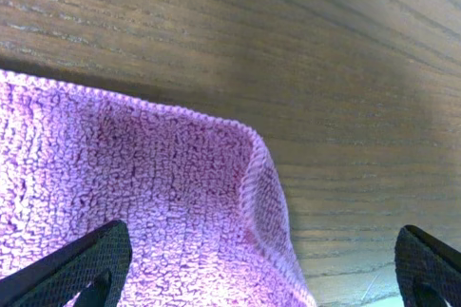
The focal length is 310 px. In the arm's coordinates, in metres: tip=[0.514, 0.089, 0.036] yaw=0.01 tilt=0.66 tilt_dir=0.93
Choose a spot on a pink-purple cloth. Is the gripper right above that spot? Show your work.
Pink-purple cloth: pixel (83, 156)
Where the gripper would land: (223, 225)
Gap right in the image ≈ -0.052 m
Gap up in the image ≈ 0.028 m
Image right, in the arm's axes = (cos(yaw), sin(yaw)) = (cos(0.01), sin(0.01)) = (1.000, 0.010)
Image up, in the arm's axes = (-sin(yaw), cos(yaw)) = (-0.010, 1.000)
Move = gap right * image right + gap up * image up = -0.052 * (1.000, 0.010) + 0.028 * (-0.010, 1.000) = (-0.052, 0.027) m
New position = tip + move = (0.514, 0.089) + (-0.052, 0.027) = (0.462, 0.116) m
Length of the move = sqrt((-0.052)^2 + 0.027^2) = 0.059 m
Lined up (within 0.02 m)? 0.059 >= 0.02, so no
